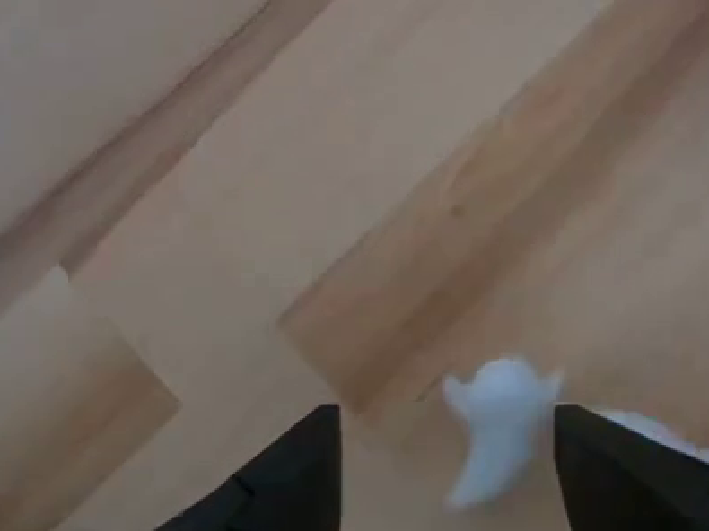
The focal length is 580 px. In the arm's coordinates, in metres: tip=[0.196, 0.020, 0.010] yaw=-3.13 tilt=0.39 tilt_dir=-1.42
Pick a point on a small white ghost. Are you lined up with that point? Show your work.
Small white ghost: pixel (503, 404)
Spot straight below the gripper: (467, 415)
Offset right in the picture ≈ 0.008 m
Offset up in the picture ≈ 0.003 m
Picture right, in the arm's axes = (cos(yaw), sin(yaw)) = (cos(-3.13), sin(-3.13)) = (-1.000, -0.012)
Picture up, in the arm's axes = (-sin(yaw), cos(yaw)) = (0.012, -1.000)
Move = offset right × picture right + offset up × picture up = 0.008 × (-1.000, -0.012) + 0.003 × (0.012, -1.000) = (-0.008, -0.003) m
Target = tip + move = (0.196, 0.020) + (-0.008, -0.003) = (0.188, 0.017) m
Distance to move = √((-0.008)² + (-0.003)²) = 0.009 m
Lined up (within 0.02 m)? 0.009 < 0.02, so yes
